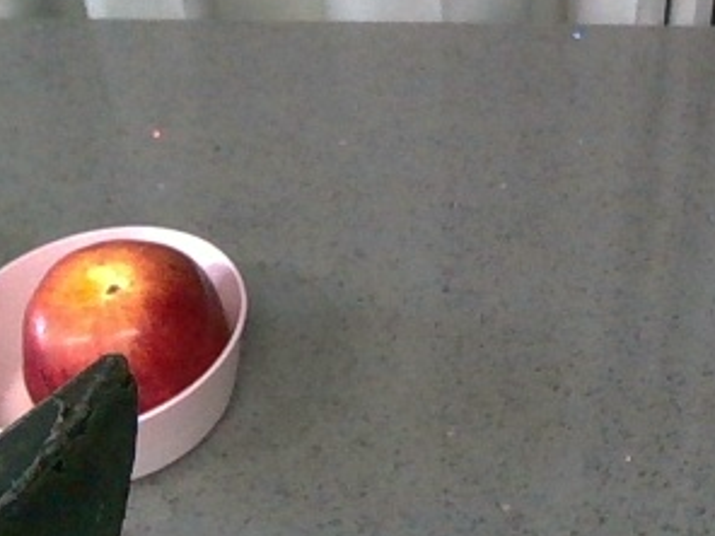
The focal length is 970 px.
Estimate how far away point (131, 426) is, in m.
0.10
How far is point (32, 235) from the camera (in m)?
0.51
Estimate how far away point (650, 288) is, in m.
0.47
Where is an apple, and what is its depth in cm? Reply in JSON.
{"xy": [134, 298], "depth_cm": 36.2}
